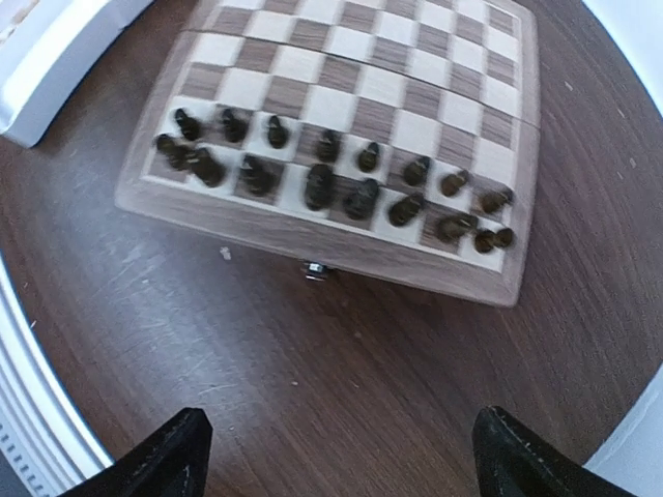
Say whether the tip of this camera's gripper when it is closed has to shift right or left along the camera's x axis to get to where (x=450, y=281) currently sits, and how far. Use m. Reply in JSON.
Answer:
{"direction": "right", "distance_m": 0.072}

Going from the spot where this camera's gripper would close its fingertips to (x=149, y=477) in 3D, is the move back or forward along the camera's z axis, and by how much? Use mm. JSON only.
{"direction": "back", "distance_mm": 36}

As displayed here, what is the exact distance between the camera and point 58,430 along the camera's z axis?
0.658 feet

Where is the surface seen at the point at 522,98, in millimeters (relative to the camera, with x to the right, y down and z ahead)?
(151, -119, 241)

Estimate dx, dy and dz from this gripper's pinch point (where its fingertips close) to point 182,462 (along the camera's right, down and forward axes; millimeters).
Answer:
(-40, 0, -21)

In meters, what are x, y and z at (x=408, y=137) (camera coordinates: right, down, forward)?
(0.048, -0.073, 0.226)

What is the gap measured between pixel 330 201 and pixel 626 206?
1.010 ft

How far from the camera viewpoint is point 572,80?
0.923ft

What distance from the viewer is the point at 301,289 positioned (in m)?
0.235

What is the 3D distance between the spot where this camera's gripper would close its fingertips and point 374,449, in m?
0.170

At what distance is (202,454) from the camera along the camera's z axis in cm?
8.2

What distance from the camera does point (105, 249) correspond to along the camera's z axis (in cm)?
22.2

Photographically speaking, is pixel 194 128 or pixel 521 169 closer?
pixel 194 128

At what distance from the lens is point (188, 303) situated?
0.741ft

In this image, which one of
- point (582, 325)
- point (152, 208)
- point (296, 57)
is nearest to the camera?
point (152, 208)

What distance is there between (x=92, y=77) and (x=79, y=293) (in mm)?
185

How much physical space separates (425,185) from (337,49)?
118 mm

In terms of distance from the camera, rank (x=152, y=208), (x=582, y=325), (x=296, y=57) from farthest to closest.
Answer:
(x=582, y=325), (x=296, y=57), (x=152, y=208)

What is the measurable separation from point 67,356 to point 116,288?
0.076 m

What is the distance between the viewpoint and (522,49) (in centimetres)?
24.8

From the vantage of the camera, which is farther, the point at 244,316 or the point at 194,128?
the point at 244,316

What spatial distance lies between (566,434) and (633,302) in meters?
0.149

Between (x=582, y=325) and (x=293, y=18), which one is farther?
(x=582, y=325)

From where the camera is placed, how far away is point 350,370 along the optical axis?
23.3cm

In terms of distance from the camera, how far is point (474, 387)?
0.793ft

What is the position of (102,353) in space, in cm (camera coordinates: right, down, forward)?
(-17.6, 8.0, 21.4)

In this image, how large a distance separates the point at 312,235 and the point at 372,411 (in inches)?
5.22
